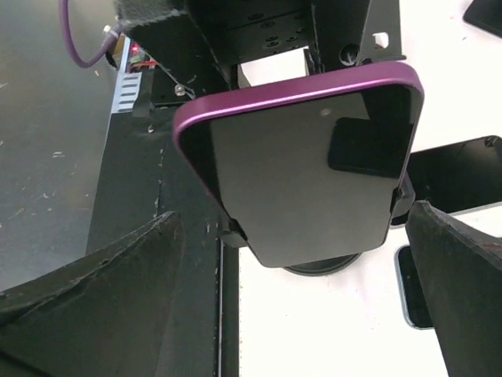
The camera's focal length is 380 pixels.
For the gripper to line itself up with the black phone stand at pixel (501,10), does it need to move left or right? Right
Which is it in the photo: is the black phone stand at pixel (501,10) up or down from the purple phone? Up
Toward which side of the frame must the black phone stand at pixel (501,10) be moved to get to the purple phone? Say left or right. Left
